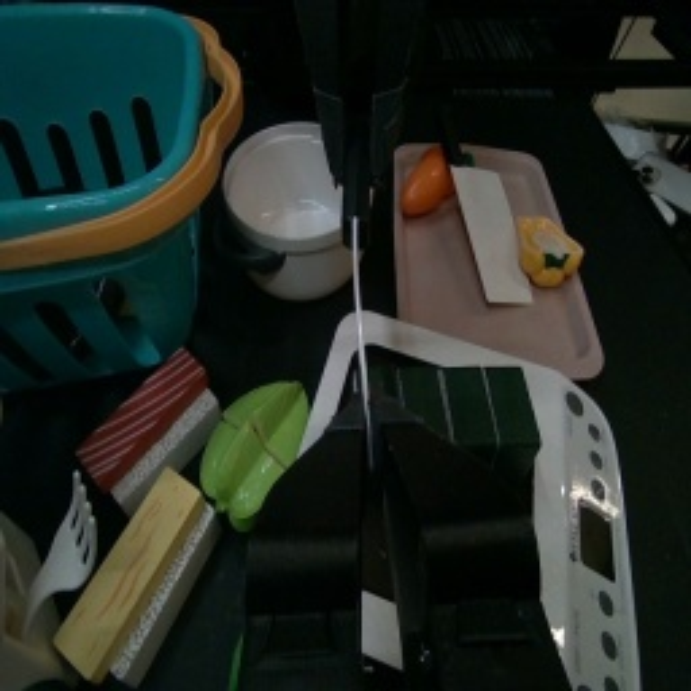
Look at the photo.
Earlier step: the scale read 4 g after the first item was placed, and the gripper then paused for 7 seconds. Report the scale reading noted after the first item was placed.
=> 4 g
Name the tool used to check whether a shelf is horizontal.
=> A spirit level
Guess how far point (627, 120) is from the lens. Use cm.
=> Approx. 70.6 centimeters.
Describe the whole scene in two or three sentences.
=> A black gripper reaches over a dark table, with a white digital scale and a dark green block beneath it. A teal basket with an orange handle, a white pot and a pink tray holding toy produce and a knife-like object stand further back. A green star-shaped toy fruit, two striped blocks and a white fork lie on the left.
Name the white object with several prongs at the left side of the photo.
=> A fork
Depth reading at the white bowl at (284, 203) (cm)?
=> Approx. 35.9 centimeters.
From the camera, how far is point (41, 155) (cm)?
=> Approx. 31.7 centimeters.
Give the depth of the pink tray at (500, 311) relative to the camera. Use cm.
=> Approx. 32.6 centimeters.
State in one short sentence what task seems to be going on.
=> A gripper seems to be handling a dark green block over a digital scale.
